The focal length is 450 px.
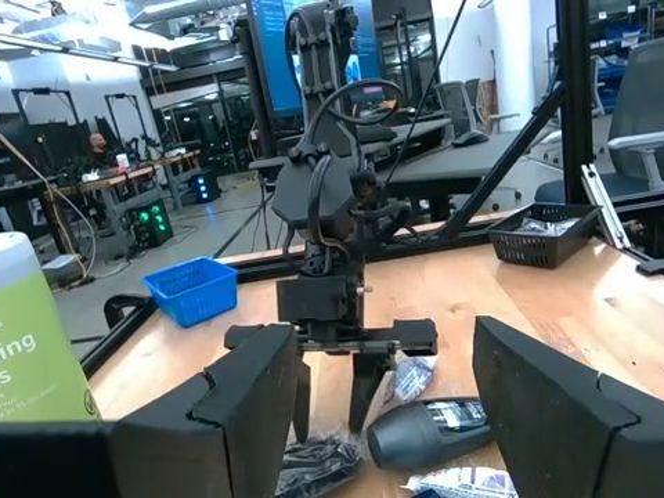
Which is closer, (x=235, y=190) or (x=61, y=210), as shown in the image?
(x=61, y=210)

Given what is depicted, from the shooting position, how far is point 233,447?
0.062 meters

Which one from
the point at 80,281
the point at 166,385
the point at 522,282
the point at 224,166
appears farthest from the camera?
the point at 224,166

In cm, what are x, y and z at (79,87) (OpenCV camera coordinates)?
(-263.9, -168.5, 472.2)

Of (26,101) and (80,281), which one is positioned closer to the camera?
(80,281)

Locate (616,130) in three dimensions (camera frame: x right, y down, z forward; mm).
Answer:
(1269, -528, 1961)

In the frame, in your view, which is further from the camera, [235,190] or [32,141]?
[235,190]

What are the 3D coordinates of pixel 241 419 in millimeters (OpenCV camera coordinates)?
(-13, 25, 65)

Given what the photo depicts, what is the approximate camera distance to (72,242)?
394.5cm

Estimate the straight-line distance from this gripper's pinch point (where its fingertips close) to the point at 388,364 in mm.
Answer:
268

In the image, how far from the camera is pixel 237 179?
17.653 ft

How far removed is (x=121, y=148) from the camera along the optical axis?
463.6cm

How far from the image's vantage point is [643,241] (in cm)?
74.6

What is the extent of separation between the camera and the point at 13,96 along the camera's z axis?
4.271 m

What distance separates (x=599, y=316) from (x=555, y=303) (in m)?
0.051

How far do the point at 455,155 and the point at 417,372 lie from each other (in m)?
1.041

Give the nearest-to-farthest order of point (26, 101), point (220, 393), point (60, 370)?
point (220, 393), point (60, 370), point (26, 101)

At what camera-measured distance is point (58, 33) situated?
4.510 meters

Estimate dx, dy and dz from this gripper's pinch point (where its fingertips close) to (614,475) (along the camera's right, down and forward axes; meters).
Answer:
(0.025, 0.009, -0.052)

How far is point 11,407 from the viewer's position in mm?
338

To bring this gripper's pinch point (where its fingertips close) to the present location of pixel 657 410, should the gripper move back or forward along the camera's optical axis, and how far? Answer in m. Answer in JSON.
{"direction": "back", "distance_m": 0.048}

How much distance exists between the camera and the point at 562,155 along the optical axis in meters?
0.734

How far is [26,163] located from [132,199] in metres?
0.827

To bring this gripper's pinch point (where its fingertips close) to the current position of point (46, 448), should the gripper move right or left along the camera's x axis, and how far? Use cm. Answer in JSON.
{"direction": "left", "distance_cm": 3.6}

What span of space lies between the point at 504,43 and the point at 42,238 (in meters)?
4.503

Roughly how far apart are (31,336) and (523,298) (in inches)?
20.27

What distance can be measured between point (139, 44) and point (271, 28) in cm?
440.9
